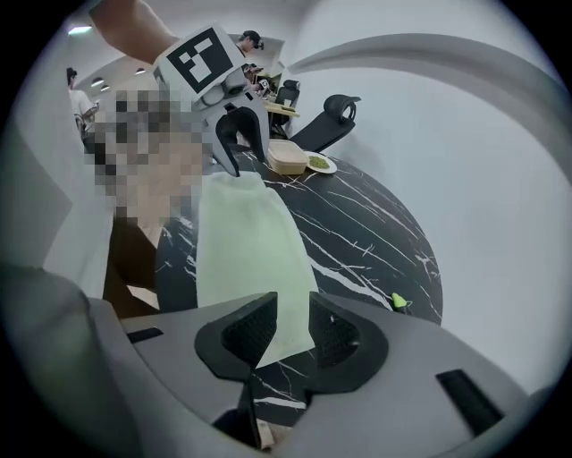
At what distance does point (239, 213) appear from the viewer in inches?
9.97

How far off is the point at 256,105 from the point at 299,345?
1.109ft

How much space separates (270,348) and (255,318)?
0.379 feet

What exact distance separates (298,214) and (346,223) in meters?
0.121

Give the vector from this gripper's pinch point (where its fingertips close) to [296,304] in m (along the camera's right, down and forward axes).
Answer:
(0.014, 0.060, 0.075)

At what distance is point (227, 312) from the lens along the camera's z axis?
72 millimetres

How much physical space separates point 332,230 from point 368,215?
158 millimetres

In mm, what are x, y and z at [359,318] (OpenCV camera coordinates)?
(38, 51, 63)

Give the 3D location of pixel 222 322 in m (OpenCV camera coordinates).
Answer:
(-0.038, 0.053, 0.061)

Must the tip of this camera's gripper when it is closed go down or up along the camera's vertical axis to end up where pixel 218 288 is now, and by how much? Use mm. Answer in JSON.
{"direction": "down", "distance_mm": 34}

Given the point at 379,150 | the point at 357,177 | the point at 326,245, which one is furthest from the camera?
the point at 379,150

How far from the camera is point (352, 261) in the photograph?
253 mm

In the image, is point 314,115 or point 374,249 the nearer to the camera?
point 374,249

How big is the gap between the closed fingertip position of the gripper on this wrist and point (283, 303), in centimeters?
9.1

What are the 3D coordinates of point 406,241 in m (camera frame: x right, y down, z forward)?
(0.351, 0.041, 0.340)

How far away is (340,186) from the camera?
41.6 cm

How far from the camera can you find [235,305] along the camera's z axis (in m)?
0.083

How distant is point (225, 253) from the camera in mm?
202

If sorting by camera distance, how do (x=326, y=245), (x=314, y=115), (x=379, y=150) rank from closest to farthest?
1. (x=326, y=245)
2. (x=379, y=150)
3. (x=314, y=115)

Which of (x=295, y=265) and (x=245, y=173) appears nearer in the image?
(x=295, y=265)

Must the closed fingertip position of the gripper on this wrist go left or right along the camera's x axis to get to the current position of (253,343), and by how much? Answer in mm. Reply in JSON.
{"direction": "left", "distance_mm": 20}

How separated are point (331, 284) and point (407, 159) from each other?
73.6 centimetres

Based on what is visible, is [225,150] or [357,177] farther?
[357,177]

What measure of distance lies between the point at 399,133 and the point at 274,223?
82.0 cm

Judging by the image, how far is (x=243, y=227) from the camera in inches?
9.34

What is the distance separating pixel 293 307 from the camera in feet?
0.585

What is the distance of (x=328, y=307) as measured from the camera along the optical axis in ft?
0.265
